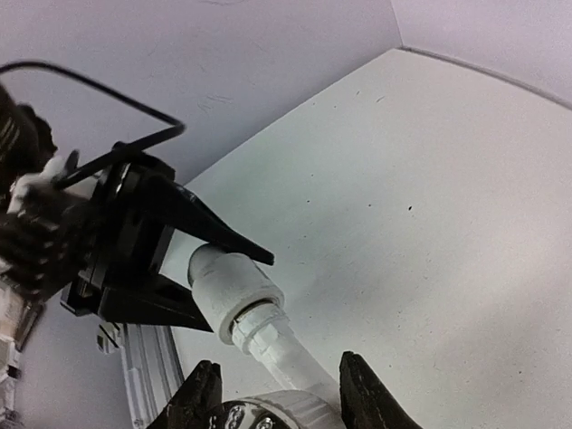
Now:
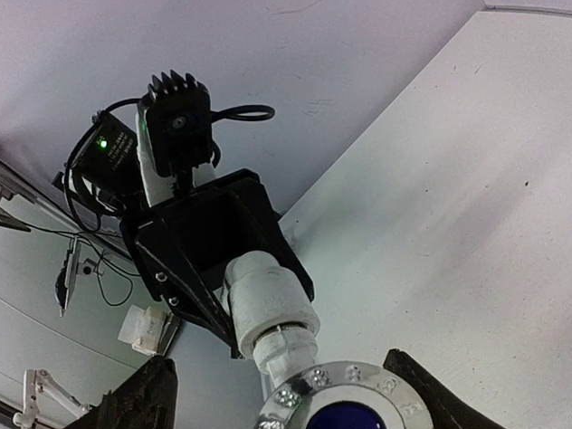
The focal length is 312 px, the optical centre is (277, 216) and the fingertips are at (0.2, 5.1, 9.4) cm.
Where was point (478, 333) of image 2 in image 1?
[352, 341]
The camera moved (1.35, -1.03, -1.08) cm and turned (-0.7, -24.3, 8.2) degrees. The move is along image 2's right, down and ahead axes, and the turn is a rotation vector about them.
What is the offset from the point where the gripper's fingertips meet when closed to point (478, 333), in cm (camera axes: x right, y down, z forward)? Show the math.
Match in image 1: (352, 341)
Lens distortion: too large to triangulate
Estimated depth ≈ 25.2 cm
Right of the camera ≈ 20.0 cm
Down from the camera ≈ 11.7 cm
Offset = (right, down, depth) - fingertips = (20.0, 11.7, 25.2) - (0.2, 5.1, 9.4) = (19.8, 6.6, 15.8) cm
Between the fingers? no
